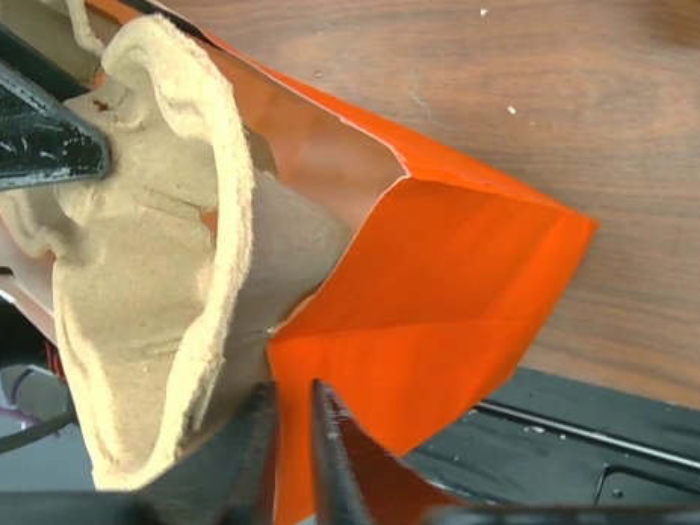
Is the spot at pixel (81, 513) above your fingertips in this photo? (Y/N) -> N.
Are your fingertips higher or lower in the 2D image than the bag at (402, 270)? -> Lower.
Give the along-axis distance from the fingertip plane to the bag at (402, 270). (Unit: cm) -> 3.7 centimetres.
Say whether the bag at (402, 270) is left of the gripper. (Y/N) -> N.
